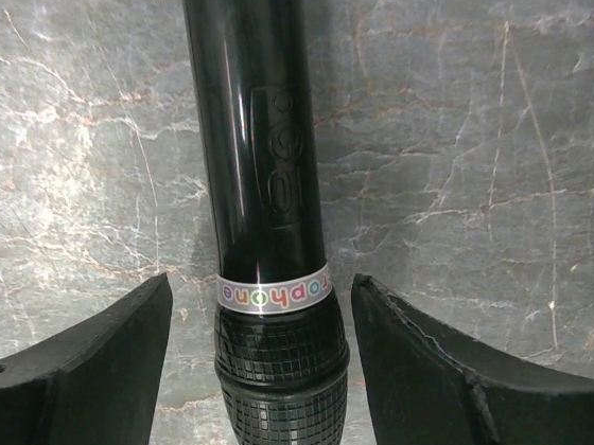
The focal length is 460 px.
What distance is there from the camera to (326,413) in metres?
0.144

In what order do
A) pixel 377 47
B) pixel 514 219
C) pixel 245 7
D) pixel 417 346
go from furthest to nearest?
pixel 514 219 > pixel 377 47 > pixel 245 7 > pixel 417 346

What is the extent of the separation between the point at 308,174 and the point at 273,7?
0.044 metres

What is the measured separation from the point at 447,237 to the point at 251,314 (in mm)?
81

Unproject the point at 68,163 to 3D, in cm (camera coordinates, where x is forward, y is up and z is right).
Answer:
(15.3, 2.0, -7.9)

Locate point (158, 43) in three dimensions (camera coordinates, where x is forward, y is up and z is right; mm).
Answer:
(145, 57, -44)

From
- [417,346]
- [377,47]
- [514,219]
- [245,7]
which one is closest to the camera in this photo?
[417,346]

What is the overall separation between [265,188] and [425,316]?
5.3 cm

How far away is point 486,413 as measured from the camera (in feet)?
0.207

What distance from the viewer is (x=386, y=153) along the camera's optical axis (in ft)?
0.527

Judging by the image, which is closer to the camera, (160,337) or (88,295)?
(160,337)

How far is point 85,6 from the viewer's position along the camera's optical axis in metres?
0.140

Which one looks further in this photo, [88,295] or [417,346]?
[88,295]

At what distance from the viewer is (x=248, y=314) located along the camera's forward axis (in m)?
0.134

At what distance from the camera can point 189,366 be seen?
0.180 metres

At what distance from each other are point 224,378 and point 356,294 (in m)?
0.050

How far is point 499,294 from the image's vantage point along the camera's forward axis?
0.180 meters

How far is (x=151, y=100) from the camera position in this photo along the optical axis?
149 mm

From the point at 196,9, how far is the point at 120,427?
0.104m

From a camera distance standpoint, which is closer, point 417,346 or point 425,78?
point 417,346

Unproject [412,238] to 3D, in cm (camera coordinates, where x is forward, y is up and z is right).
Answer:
(17.1, -0.6, 4.2)

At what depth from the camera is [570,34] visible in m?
0.154

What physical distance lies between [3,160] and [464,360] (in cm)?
15.4
